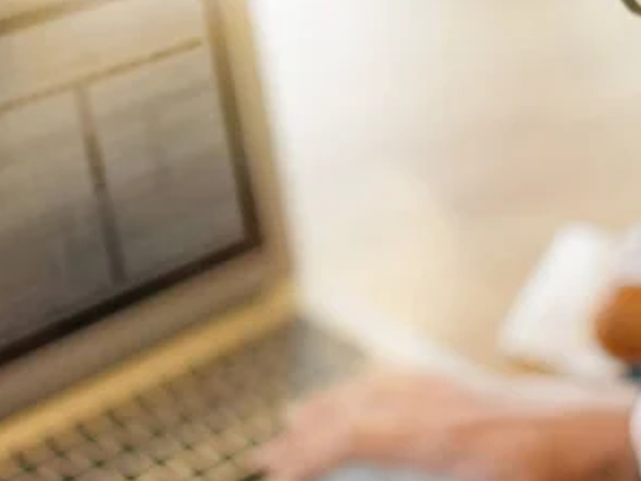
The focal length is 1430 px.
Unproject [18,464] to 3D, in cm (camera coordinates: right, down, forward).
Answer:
(-19, 14, 92)

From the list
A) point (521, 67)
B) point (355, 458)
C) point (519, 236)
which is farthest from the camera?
point (521, 67)

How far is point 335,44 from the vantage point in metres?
1.51

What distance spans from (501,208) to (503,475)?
1.23ft

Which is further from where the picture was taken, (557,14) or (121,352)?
(557,14)

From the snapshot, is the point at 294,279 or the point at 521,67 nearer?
the point at 294,279

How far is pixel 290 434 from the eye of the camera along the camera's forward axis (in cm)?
93

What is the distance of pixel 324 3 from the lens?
159 cm

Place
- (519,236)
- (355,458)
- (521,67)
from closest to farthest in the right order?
(355,458)
(519,236)
(521,67)

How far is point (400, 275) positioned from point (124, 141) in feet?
0.90

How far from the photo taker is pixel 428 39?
4.92 feet

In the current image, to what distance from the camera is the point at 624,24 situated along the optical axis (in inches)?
59.4

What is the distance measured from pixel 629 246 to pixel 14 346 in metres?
0.46

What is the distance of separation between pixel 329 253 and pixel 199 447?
0.27 metres

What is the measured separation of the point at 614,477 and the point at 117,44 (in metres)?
0.42

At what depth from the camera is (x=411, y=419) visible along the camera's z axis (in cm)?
94

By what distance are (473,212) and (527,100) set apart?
22 cm

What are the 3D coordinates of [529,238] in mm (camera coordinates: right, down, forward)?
(172, -2, 1168)

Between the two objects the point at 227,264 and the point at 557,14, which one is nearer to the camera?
the point at 227,264

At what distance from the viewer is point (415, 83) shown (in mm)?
1429

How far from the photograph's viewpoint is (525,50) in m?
1.47

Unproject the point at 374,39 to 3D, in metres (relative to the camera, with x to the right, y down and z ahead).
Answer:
(0.06, -0.21, 1.51)

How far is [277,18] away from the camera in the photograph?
1560 millimetres
